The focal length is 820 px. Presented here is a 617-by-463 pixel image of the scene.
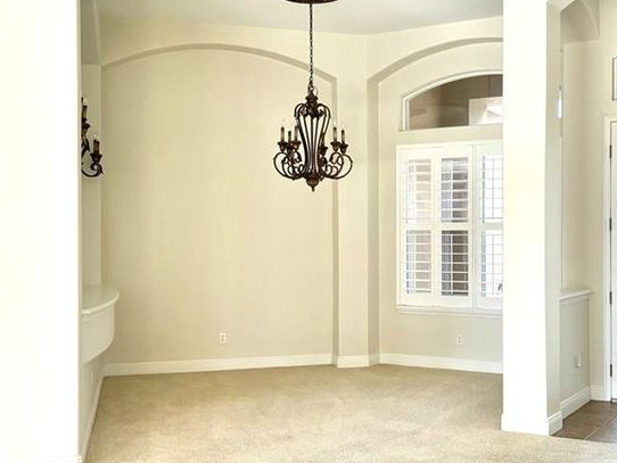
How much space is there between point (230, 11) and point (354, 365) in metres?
3.19

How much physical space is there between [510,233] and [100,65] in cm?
374

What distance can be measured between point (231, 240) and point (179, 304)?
0.71m

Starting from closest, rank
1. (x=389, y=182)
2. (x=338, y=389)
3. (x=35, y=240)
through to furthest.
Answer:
(x=35, y=240) → (x=338, y=389) → (x=389, y=182)

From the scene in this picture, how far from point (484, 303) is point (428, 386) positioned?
1070 mm

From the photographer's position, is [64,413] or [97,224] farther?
[97,224]

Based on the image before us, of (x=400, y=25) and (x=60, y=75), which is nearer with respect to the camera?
(x=60, y=75)

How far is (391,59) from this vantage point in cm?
724

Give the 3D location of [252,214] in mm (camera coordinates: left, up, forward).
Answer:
(495, 152, 7455)

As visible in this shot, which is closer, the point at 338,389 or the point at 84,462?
the point at 84,462

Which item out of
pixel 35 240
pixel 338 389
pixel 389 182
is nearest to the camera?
pixel 35 240

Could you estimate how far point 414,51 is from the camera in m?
7.11

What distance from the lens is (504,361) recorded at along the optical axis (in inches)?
201

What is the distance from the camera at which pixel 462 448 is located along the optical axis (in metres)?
4.65

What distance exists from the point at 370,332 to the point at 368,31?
8.82 ft

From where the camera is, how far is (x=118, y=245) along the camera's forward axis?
7207 millimetres

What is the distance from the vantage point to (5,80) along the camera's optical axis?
13.8 feet

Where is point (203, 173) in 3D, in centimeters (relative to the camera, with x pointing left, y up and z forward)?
(91, 51, 737)

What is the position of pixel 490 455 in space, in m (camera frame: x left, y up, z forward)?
(-1.01, -1.24, 4.49)

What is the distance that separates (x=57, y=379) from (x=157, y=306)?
2.99 m

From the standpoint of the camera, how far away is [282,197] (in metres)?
7.51

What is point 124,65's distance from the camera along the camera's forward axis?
7209 millimetres

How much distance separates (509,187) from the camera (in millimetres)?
5039
